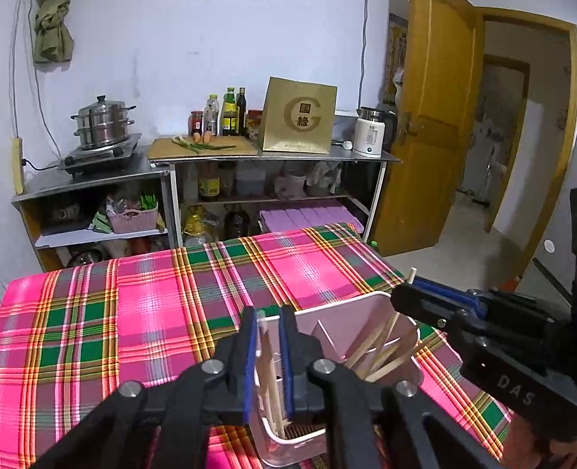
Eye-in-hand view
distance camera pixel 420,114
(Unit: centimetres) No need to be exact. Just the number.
129
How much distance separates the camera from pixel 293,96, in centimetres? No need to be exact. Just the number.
97
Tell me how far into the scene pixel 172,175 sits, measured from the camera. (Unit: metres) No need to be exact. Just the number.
0.97
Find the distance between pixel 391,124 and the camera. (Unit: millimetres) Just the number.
1185
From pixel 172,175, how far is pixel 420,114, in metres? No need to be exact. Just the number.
1.33
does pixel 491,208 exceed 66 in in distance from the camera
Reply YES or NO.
YES
